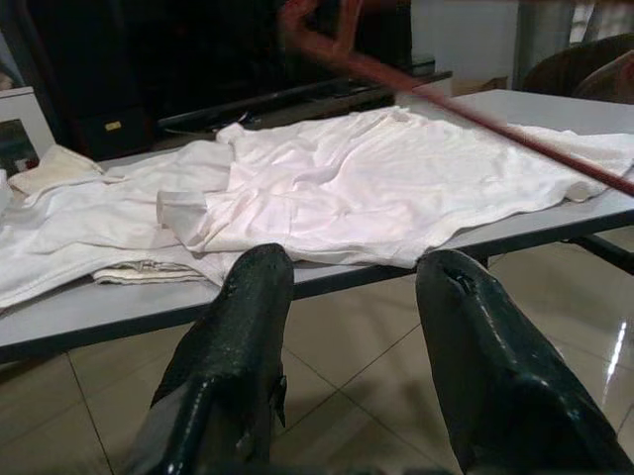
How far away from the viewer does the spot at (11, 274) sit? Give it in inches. 15 in
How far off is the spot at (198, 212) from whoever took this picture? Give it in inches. 15 in
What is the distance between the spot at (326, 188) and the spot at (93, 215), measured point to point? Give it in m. 0.28 m
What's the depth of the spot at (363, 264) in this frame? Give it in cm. 35 cm
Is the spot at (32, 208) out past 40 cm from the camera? Yes
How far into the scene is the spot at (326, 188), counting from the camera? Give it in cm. 52 cm
